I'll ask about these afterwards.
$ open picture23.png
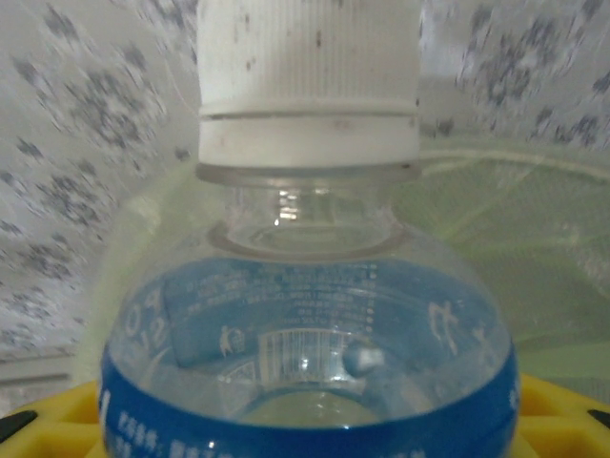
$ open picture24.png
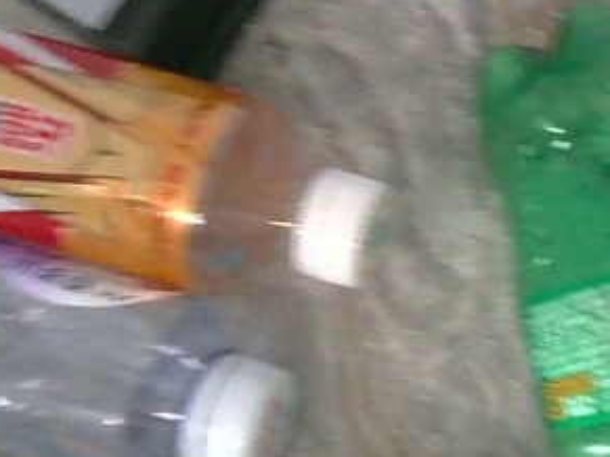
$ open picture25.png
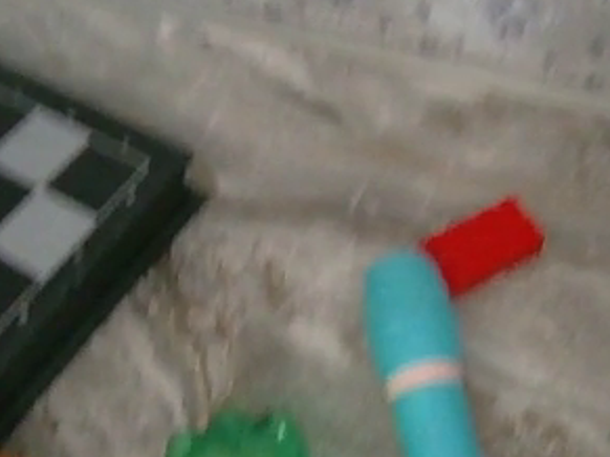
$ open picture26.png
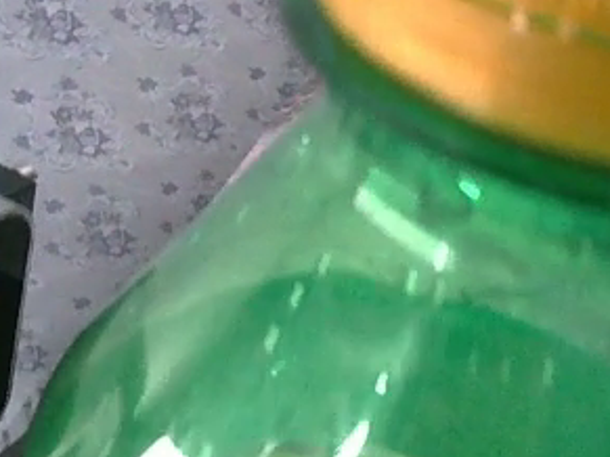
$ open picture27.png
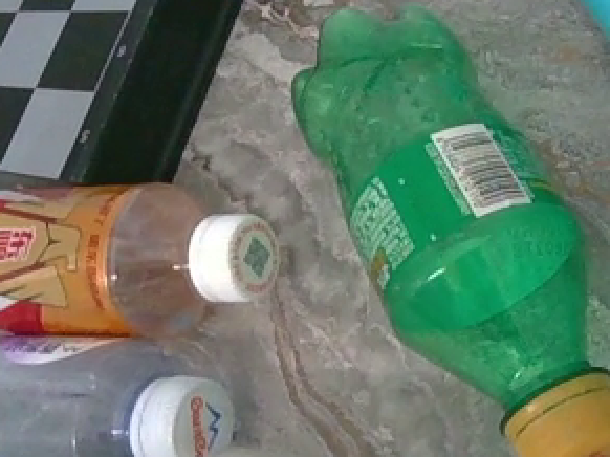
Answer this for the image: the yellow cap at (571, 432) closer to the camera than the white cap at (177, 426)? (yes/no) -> Yes.
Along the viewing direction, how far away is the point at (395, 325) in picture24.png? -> 245 mm.
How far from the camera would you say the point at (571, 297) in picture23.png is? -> 198 mm.
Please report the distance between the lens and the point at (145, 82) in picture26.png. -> 629 mm.
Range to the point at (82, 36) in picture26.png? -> 601 mm.
